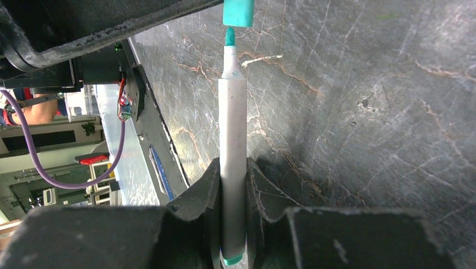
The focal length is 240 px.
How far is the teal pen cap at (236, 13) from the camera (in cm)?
9.6
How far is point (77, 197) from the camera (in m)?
4.90
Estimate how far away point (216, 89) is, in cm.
17.4
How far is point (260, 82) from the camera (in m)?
0.13
